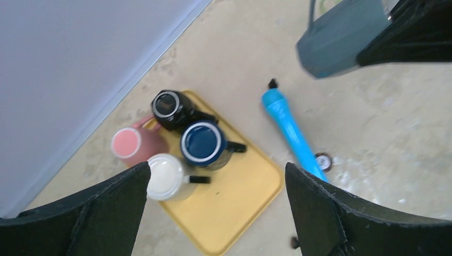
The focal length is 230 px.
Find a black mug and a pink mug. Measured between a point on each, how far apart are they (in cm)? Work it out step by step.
Black mug: pixel (175, 109), depth ≈ 39.8 cm
Pink mug: pixel (138, 143), depth ≈ 40.2 cm
Offset in the image plane ≈ 8.8 cm
Depth offset = 40.2 − 39.8 = 0.4 cm
Straight-line distance = √(offset in the image plane² + depth offset²) = √(8.8² + 0.4²) = 8.8 cm
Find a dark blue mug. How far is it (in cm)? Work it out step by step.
Pixel: (208, 149)
Edges: (196, 166), (222, 130)
Apparent span = √((222 − 196)² + (166 − 130)²) = 44 px
Actual span ≈ 7.6 cm
Distance = focal length × actual span / apparent span = 230 × 7.6 / 44 = 39.7 cm
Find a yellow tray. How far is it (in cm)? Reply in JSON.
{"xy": [214, 215], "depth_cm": 45.2}
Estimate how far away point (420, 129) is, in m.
0.437
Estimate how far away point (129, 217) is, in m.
0.115
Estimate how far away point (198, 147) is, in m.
0.403
